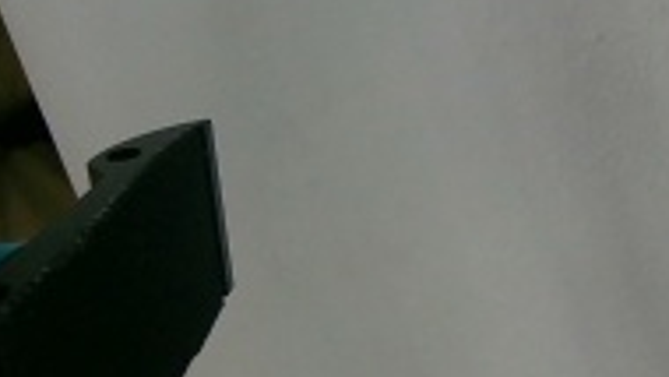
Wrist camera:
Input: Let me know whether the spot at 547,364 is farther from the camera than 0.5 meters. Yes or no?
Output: No
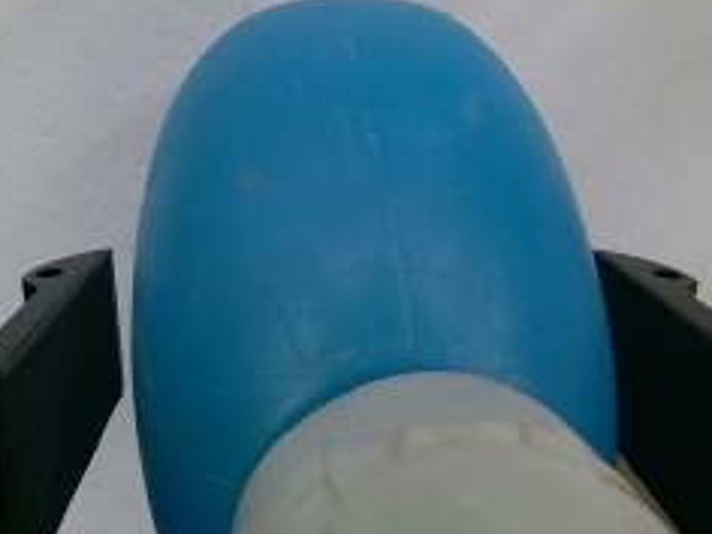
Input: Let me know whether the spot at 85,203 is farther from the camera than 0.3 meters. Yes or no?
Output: No
